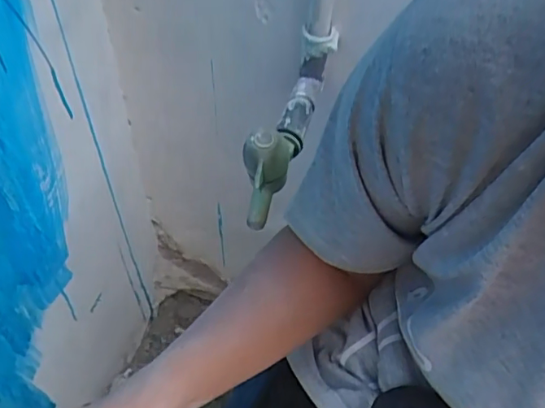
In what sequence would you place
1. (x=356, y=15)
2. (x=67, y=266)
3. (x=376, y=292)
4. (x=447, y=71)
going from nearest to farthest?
(x=447, y=71)
(x=376, y=292)
(x=356, y=15)
(x=67, y=266)

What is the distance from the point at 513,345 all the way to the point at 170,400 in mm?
204

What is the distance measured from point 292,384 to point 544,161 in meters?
0.278

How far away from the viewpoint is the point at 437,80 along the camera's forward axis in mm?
221

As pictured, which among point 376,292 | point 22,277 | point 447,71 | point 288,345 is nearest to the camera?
point 447,71

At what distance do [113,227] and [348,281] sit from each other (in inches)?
18.14

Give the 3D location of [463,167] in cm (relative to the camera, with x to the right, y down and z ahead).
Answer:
(8.2, -1.6, 23.5)

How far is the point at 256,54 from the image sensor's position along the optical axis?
28.90 inches

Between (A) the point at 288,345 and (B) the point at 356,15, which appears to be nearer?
(A) the point at 288,345

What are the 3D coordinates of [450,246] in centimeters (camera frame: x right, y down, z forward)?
(8.7, 2.1, 26.6)

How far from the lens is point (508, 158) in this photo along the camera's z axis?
0.736 ft

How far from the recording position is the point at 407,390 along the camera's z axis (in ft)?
1.280

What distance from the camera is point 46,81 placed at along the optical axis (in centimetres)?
55.5

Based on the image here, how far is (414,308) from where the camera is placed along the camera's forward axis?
37.8 cm

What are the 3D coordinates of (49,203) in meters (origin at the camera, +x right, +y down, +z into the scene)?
(-0.253, 0.000, 0.615)

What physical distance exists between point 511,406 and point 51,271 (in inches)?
21.33

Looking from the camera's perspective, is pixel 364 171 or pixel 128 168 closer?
pixel 364 171

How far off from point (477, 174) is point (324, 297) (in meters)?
0.220

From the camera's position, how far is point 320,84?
57.4 cm

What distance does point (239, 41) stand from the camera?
0.680 meters

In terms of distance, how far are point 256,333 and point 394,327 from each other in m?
0.116

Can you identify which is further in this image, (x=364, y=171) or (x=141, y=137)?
(x=141, y=137)

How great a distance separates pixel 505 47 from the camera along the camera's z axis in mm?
209
